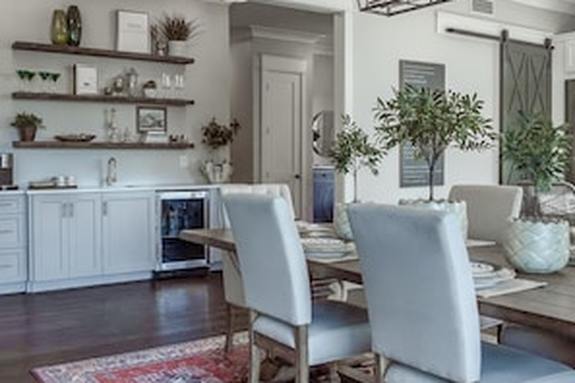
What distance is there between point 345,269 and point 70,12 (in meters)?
4.33

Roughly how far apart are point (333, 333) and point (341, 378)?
62 centimetres

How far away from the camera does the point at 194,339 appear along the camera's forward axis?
13.0ft

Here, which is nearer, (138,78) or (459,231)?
(459,231)

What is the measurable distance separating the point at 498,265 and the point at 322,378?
119 centimetres

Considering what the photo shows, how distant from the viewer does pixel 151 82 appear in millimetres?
6204

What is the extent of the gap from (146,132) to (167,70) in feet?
2.18

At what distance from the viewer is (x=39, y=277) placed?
5.22 metres

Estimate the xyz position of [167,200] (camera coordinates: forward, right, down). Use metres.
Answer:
(5.86, -1.11, 0.08)

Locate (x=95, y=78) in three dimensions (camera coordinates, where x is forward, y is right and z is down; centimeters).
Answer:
(594, -181, -107)

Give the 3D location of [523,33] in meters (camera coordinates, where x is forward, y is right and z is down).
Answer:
(7.03, 2.56, -1.72)

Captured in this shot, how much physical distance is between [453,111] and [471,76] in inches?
168

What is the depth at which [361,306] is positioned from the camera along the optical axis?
278cm

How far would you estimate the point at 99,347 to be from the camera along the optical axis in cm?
377

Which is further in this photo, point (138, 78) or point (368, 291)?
point (138, 78)

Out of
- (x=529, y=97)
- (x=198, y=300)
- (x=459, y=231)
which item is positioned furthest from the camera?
(x=529, y=97)

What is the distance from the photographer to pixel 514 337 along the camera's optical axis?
2.70 meters

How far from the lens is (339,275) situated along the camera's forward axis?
2513 millimetres

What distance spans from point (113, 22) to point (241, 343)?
3.59 meters

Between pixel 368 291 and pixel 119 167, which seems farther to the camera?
pixel 119 167

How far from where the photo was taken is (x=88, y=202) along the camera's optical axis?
5.45m

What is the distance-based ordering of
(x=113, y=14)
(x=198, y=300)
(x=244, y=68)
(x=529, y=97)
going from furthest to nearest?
1. (x=244, y=68)
2. (x=529, y=97)
3. (x=113, y=14)
4. (x=198, y=300)

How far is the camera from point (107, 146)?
5906 mm
